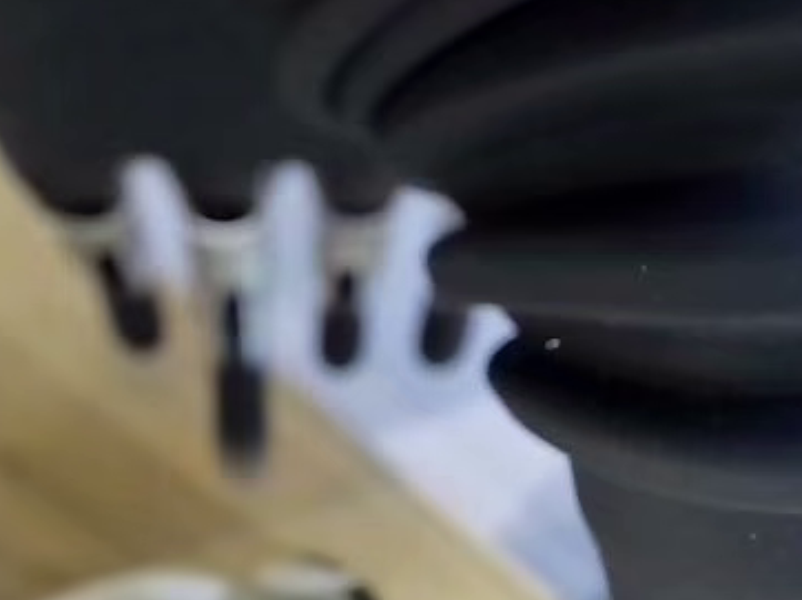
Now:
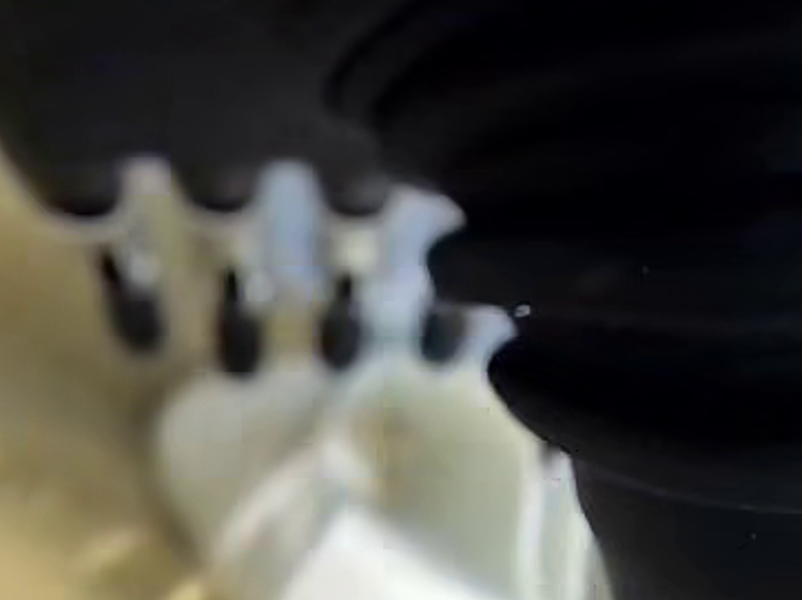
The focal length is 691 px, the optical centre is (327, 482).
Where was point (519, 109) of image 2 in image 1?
on the gripper
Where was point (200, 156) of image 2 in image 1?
on the gripper
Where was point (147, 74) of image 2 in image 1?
on the gripper
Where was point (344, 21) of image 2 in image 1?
on the gripper
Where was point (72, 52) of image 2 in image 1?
on the gripper
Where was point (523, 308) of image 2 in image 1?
on the gripper
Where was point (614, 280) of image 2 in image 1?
on the gripper
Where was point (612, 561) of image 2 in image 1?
on the gripper
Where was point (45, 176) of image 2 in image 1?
on the gripper
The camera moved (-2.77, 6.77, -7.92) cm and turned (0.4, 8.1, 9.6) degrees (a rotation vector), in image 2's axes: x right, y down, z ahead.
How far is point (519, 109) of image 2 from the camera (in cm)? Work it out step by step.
In image 1: it moves with the camera, so can't triangulate
Depth by eye ≈ 6.1 cm
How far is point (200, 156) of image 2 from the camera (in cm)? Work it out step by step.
In image 1: it moves with the camera, so can't triangulate
Depth by eye ≈ 9.8 cm
